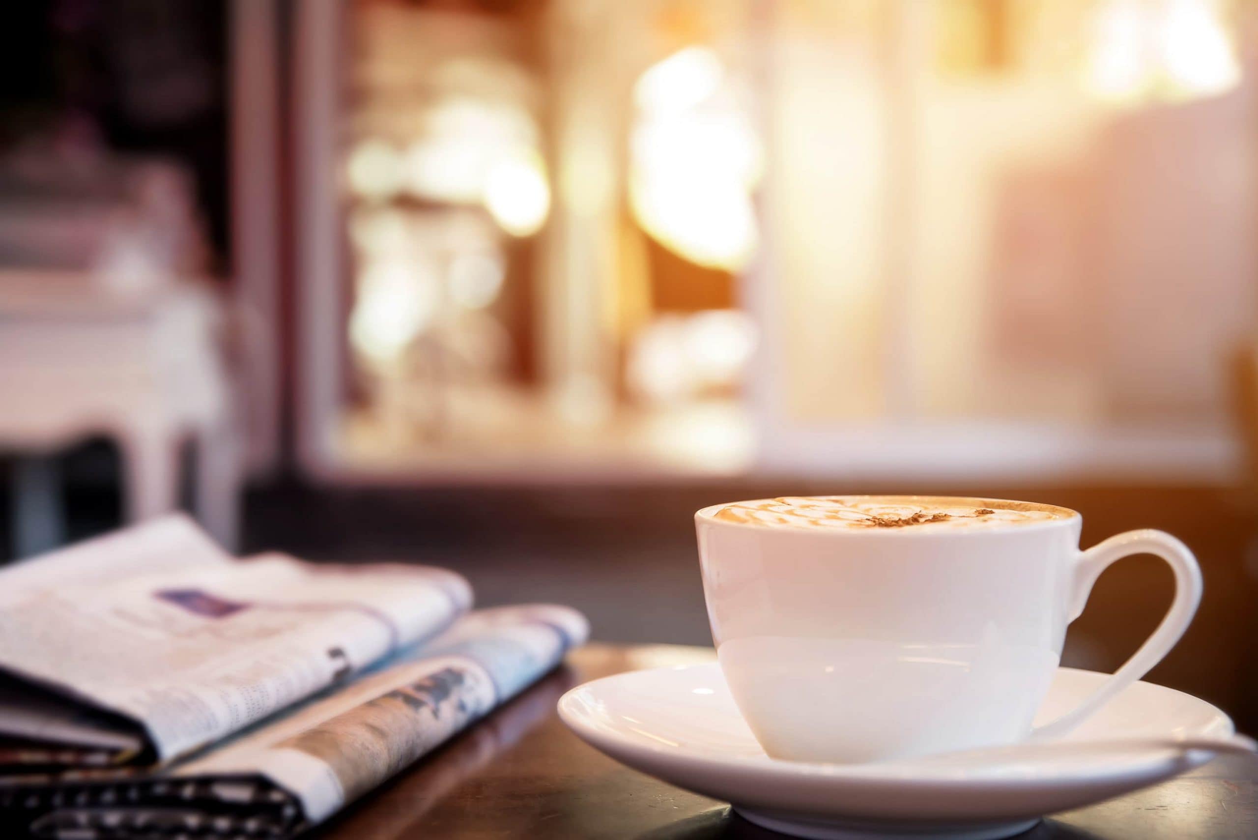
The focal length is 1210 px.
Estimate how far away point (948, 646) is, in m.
0.395
